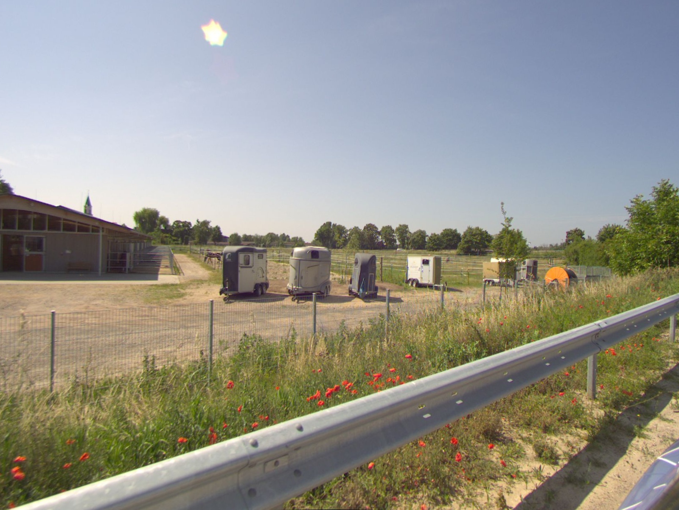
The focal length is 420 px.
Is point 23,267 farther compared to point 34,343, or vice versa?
point 23,267

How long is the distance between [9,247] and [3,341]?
2757cm

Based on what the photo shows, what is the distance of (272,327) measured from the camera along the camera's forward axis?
1537 cm

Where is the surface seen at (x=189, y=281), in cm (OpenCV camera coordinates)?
(-1061, 184, 2956)

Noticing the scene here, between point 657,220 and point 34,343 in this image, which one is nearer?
point 34,343

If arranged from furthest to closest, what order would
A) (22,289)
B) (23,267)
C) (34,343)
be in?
(23,267)
(22,289)
(34,343)

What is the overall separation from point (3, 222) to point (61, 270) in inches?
453

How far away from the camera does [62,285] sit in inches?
1007

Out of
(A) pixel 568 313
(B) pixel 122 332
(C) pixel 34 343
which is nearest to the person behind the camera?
(A) pixel 568 313

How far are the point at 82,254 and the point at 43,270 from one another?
290 centimetres

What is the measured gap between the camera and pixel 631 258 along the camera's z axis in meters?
20.5

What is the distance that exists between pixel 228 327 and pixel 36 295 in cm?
1336

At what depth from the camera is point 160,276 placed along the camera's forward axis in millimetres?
33538

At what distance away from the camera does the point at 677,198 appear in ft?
62.2

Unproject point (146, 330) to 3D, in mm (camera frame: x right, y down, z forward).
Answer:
(-6433, 2424, 13959)

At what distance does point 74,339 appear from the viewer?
12326 millimetres

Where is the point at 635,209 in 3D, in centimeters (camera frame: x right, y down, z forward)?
(1395, -205, 2009)

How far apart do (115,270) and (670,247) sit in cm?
3833

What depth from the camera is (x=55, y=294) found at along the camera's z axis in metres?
21.9

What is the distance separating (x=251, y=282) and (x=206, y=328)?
8356mm

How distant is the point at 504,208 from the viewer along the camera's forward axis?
18139 mm

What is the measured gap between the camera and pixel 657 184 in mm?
20011
